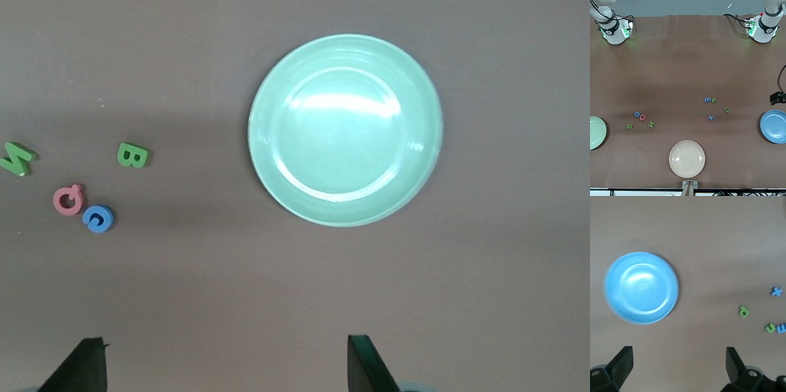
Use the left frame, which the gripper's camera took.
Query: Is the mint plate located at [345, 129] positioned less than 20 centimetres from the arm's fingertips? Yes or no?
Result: no
